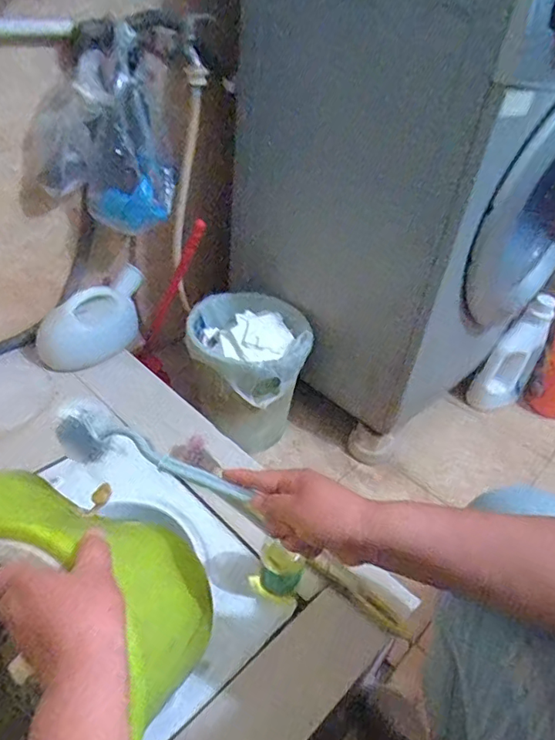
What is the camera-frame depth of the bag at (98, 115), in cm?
94.3
